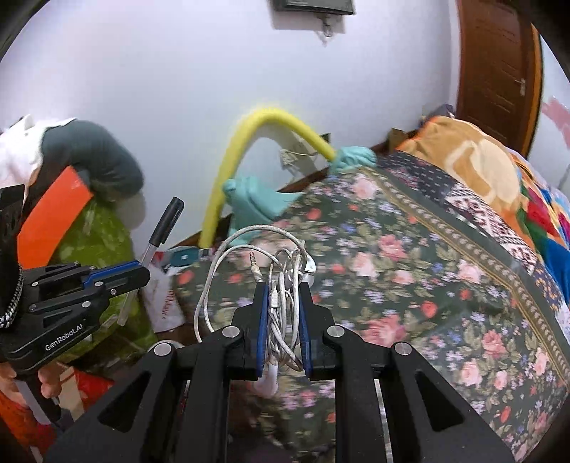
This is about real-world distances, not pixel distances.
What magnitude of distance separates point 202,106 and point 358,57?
0.875 m

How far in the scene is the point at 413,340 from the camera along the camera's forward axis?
0.234 metres

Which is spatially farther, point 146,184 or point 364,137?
point 364,137

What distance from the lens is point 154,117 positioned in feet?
1.972

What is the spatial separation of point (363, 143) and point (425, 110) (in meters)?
0.978

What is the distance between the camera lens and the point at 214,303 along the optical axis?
0.298 m

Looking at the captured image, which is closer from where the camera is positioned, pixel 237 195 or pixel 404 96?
pixel 237 195

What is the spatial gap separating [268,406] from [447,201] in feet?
1.565

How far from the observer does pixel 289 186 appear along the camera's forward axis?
115.1cm

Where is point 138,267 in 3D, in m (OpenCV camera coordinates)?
(-0.116, 0.027, 0.155)

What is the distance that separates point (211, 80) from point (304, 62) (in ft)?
1.411

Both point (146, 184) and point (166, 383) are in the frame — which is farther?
point (146, 184)

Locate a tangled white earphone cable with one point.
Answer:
[281,281]

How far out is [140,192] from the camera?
0.734 m

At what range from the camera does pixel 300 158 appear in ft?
3.541

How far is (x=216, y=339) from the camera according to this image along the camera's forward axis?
7.2 centimetres

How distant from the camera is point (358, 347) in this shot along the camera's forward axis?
6.6cm

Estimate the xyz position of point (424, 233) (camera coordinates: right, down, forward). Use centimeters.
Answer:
(27.3, -0.3, 34.6)
